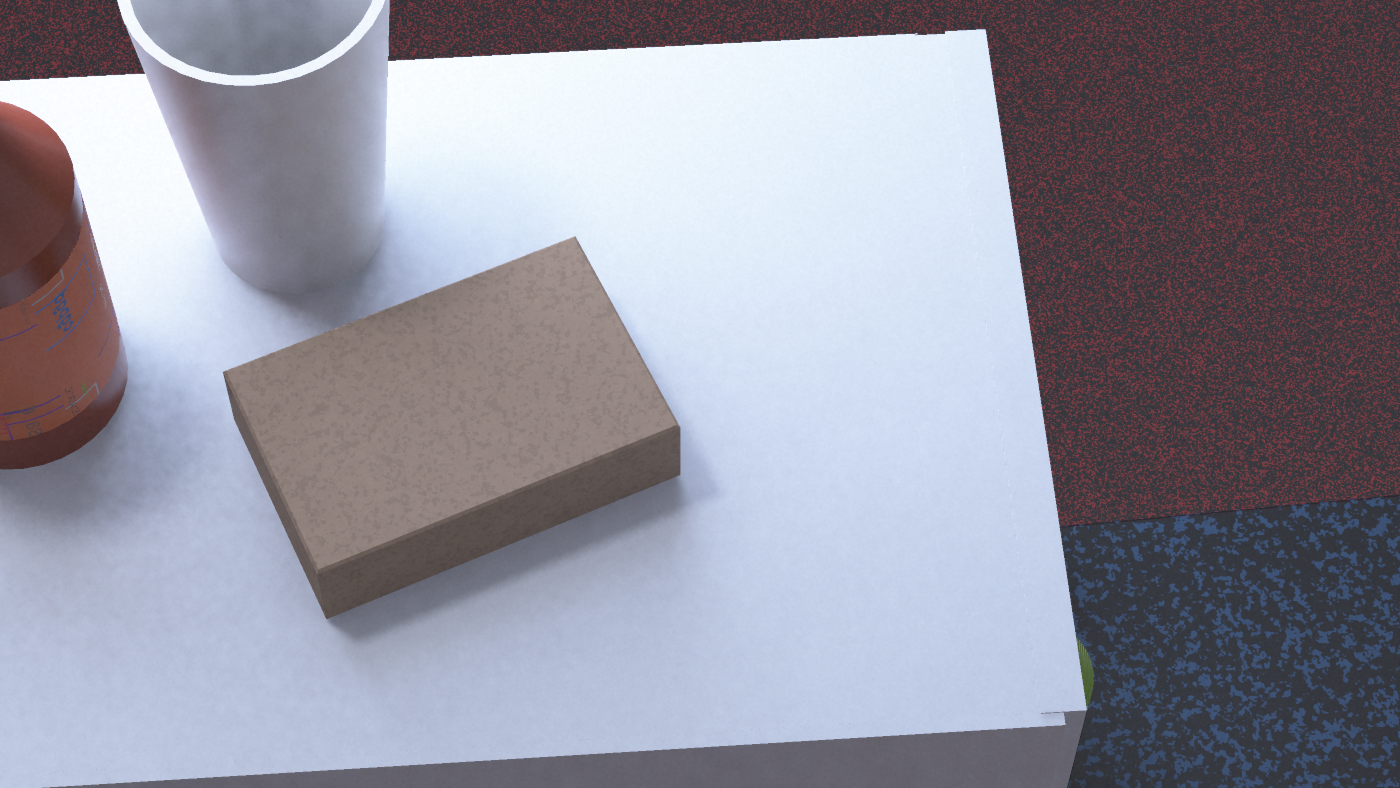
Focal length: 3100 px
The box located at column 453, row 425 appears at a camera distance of 0.795 m.
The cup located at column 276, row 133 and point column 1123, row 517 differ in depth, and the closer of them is the cup located at column 276, row 133.
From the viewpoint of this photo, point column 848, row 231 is 0.859 m away.
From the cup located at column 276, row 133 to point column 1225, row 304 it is 1.809 m.
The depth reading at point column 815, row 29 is 2.645 m.
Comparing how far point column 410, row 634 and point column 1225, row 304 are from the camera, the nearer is point column 410, row 634.
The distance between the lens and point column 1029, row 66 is 2.626 m.
